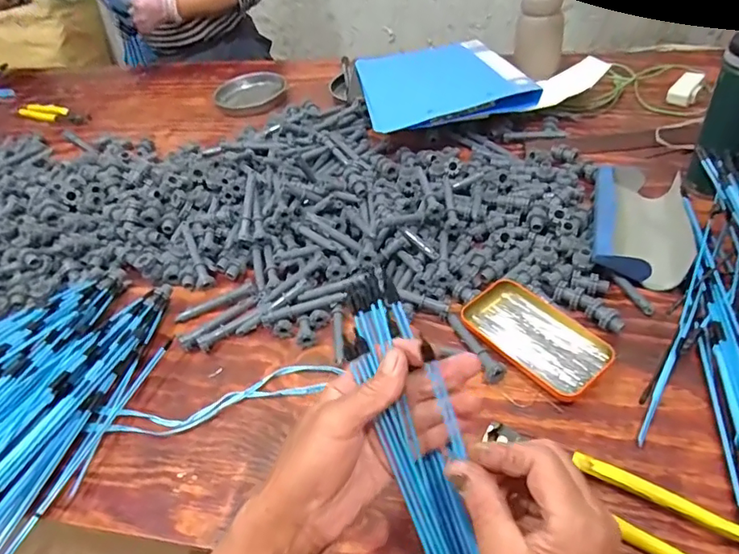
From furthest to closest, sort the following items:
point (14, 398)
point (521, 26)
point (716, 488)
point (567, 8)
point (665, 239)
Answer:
point (567, 8) → point (521, 26) → point (665, 239) → point (14, 398) → point (716, 488)

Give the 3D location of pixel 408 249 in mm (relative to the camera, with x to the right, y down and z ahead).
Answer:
(46, -33, 607)

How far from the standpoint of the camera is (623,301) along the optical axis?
21.49 inches

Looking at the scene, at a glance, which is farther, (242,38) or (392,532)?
(242,38)

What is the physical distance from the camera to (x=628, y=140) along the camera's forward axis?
0.75 m

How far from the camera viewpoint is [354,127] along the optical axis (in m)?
0.86

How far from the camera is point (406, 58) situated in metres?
0.97

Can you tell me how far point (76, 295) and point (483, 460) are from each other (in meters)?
0.49

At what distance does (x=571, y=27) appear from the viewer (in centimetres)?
195.3

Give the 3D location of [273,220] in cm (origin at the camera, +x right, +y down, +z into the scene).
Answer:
(-11.9, -7.1, 66.0)

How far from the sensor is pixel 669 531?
1.274 feet

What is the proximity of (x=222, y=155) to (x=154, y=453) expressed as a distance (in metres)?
0.45

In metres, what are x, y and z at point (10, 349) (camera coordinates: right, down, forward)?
(-0.348, 0.071, 0.532)

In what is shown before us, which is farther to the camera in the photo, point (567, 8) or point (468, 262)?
point (567, 8)

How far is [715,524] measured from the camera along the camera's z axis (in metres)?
0.37

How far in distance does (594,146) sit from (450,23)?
1431mm

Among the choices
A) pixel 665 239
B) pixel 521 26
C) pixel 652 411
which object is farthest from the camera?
pixel 521 26

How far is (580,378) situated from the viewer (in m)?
0.48

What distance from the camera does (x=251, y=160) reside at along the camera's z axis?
0.79 meters

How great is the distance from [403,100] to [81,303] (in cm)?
53.1

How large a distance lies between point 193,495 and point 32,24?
231.7cm

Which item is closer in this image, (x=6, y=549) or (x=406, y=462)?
(x=406, y=462)

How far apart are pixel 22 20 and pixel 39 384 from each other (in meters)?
2.12
